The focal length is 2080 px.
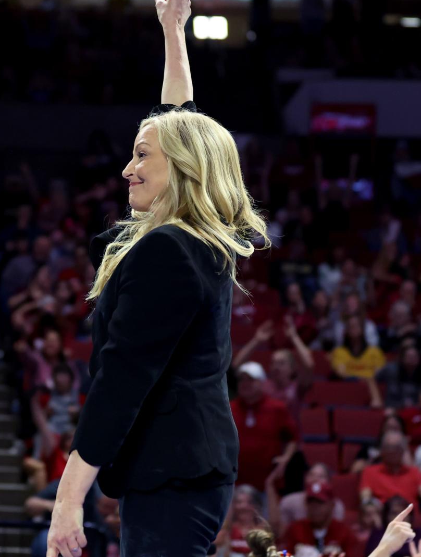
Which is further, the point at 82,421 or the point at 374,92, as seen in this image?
the point at 374,92

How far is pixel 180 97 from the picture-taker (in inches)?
203

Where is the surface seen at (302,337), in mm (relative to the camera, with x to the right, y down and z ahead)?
(749, 484, 16937)

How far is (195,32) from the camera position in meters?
32.0

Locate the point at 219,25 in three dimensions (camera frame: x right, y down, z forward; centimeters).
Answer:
(14, -399, 3271)

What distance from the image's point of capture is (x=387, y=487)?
40.0 ft

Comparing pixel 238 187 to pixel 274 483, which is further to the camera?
pixel 274 483

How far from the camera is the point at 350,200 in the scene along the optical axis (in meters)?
23.9

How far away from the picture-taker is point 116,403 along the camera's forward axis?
383cm

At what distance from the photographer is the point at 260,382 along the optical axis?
12.8 meters

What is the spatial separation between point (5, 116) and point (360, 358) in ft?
35.0

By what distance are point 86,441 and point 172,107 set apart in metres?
1.29

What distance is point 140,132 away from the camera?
14.4 ft

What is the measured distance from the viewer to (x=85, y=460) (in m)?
3.83

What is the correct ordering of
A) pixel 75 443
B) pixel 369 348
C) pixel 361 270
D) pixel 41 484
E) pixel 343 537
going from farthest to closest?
pixel 361 270 > pixel 369 348 > pixel 41 484 > pixel 343 537 > pixel 75 443

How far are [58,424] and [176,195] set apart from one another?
32.7 ft

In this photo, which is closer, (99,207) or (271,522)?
(271,522)

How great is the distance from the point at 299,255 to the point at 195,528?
52.0 ft

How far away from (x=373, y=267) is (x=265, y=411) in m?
7.17

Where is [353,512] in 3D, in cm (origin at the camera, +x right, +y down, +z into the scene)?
(86, 141, 1249)

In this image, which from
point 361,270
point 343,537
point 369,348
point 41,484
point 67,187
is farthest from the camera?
point 67,187

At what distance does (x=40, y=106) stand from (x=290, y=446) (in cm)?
1416

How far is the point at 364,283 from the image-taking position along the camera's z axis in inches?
747
